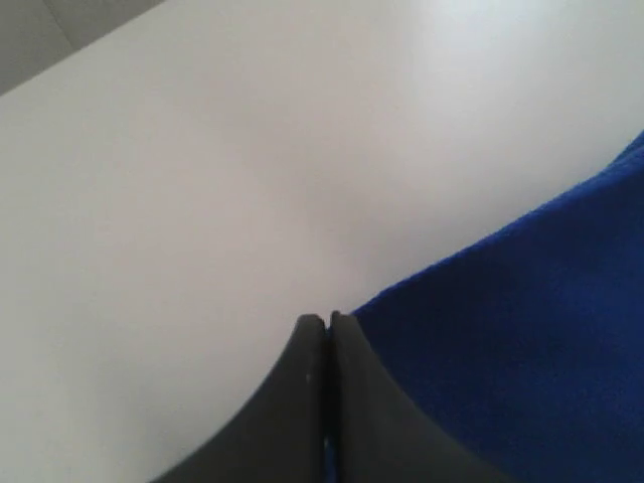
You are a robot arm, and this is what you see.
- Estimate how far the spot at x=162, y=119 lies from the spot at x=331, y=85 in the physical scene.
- 8.0 cm
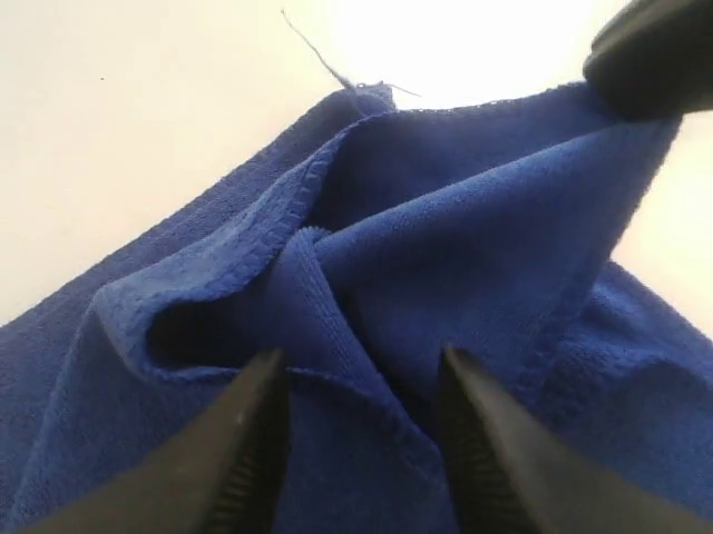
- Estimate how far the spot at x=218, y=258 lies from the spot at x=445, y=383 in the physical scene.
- 7.9 cm
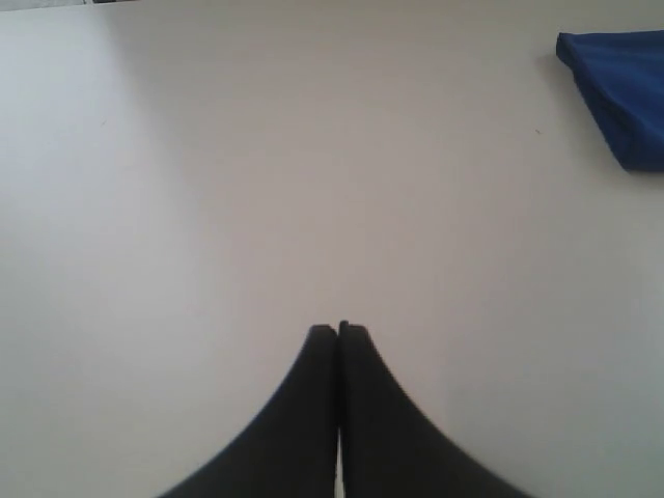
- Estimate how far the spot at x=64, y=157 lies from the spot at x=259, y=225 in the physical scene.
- 19.1 cm
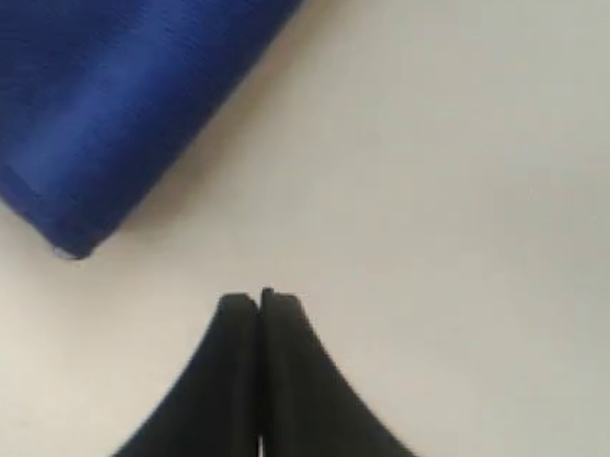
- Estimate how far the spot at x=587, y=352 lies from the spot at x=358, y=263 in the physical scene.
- 5.8 cm
